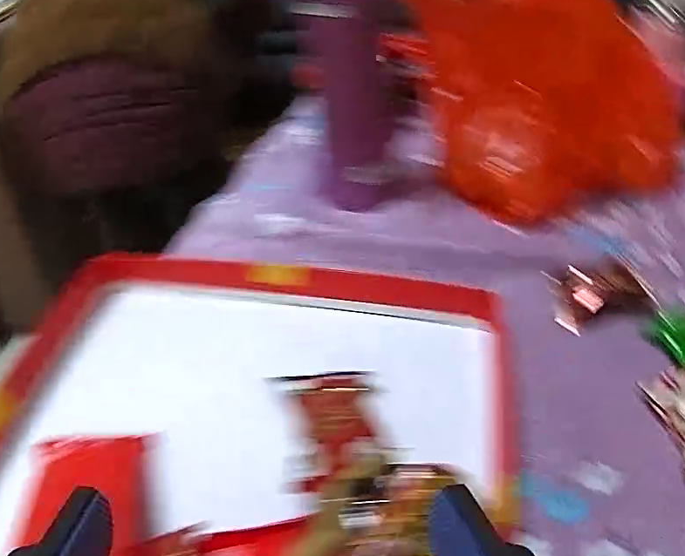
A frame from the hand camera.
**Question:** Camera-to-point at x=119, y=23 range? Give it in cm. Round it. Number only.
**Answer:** 70

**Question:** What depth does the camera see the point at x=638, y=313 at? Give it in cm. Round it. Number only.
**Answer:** 31

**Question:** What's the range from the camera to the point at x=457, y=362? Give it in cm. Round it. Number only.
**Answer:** 29

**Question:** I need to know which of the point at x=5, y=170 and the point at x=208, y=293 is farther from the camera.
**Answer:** point at x=5, y=170

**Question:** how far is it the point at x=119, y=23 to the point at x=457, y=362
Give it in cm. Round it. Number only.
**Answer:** 72

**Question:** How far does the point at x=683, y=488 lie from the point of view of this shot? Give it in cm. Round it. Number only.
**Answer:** 21

